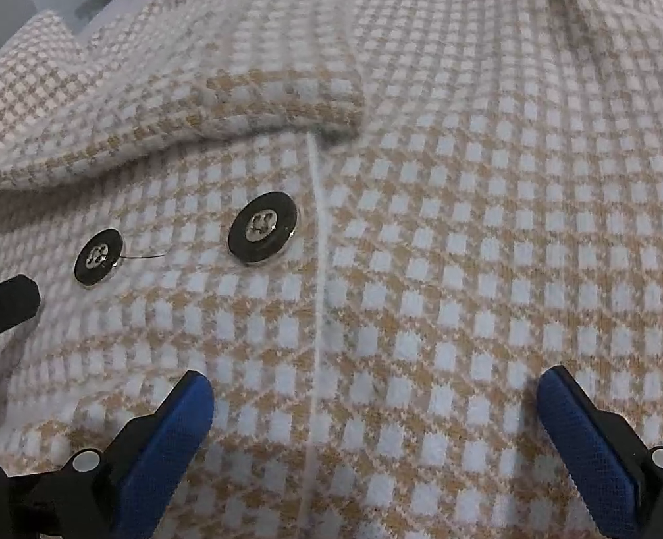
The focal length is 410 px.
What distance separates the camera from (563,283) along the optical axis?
112 mm

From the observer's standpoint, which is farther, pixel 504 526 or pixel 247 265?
pixel 247 265

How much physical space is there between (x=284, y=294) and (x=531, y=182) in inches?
3.78

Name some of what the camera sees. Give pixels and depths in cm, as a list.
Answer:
- checked coat [465,240]: 12.7 cm

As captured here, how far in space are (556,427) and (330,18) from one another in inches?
8.62

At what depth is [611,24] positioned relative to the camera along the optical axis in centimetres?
14.5

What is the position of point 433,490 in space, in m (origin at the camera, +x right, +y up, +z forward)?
(0.023, -0.054, 0.086)

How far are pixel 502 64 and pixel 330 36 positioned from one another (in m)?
0.087

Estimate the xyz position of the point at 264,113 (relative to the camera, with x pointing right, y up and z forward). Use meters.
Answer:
(-0.028, 0.062, 0.152)

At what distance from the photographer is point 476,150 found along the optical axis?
144 mm

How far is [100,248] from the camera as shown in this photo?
153 mm

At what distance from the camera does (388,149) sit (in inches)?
6.00

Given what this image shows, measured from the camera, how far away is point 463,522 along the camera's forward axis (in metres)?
0.081

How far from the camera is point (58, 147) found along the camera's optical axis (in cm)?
16.0

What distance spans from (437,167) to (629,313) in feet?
0.281

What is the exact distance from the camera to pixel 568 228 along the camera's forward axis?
12.0 cm

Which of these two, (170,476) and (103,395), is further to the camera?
(103,395)

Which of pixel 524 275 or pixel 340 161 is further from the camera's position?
pixel 340 161
